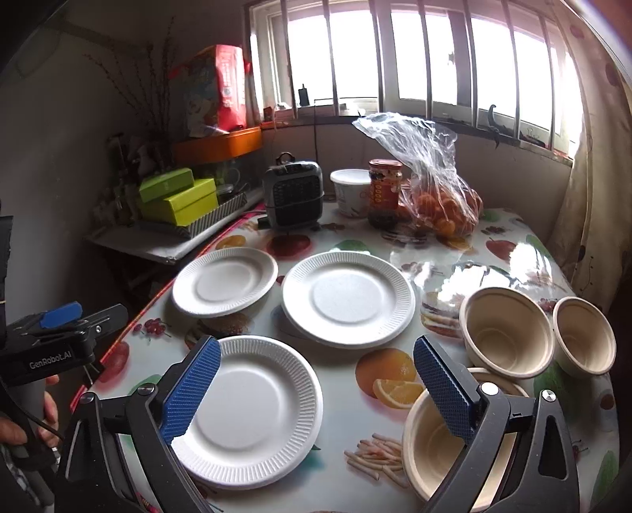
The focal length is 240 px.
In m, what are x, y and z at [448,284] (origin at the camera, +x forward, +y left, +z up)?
(0.327, -0.200, -0.023)

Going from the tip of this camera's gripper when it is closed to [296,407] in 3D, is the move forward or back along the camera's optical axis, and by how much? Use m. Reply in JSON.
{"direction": "forward", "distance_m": 0.072}

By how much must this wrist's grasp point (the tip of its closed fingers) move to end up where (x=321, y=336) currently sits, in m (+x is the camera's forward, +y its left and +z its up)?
(0.129, -0.006, -0.037)

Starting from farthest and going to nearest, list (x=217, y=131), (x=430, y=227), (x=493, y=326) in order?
(x=217, y=131), (x=430, y=227), (x=493, y=326)

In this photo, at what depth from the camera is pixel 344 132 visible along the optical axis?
2.127 feet

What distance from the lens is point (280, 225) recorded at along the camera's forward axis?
47.7cm

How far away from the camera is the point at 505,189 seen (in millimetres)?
525

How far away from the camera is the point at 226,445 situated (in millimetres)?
172

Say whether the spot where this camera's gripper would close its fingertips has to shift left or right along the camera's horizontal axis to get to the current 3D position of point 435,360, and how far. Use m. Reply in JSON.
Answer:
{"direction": "right", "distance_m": 0.049}

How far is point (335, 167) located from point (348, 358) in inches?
24.78

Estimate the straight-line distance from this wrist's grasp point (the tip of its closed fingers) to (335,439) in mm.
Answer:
127

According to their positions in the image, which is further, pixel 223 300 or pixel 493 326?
pixel 223 300

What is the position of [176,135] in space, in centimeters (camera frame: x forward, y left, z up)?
(71.9, 52.9, 51.0)

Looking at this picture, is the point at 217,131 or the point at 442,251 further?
the point at 217,131

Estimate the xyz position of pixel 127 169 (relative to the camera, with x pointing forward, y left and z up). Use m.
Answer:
(0.742, 0.795, 0.420)

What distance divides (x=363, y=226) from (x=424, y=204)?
0.448ft

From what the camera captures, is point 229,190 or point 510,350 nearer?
point 510,350

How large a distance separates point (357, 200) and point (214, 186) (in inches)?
15.02

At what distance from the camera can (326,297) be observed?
320mm

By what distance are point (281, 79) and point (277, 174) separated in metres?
0.58

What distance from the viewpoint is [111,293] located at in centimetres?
83.2

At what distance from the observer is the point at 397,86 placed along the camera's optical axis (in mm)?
563

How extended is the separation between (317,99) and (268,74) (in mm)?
243

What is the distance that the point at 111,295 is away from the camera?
0.83 m

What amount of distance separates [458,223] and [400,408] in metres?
0.37

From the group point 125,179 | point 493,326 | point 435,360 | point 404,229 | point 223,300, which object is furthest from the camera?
point 125,179

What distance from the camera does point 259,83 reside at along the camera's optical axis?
2.160 ft
